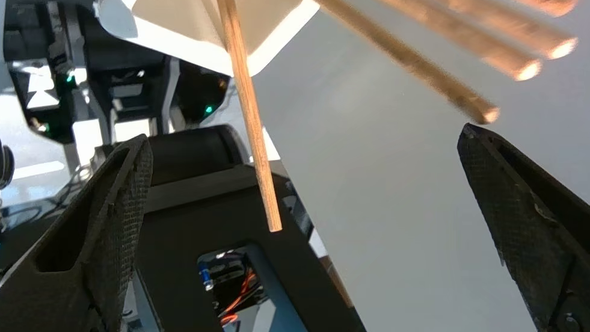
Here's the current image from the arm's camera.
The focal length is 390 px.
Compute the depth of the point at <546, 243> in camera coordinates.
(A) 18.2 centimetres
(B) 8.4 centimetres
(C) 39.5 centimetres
B
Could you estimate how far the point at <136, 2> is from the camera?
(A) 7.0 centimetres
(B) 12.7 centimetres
B
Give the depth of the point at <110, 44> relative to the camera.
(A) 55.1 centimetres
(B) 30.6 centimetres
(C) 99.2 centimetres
A
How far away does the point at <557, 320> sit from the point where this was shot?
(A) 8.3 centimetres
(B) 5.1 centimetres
A
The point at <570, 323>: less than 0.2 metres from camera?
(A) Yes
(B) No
A
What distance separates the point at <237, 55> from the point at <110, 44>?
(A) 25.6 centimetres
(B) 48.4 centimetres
B
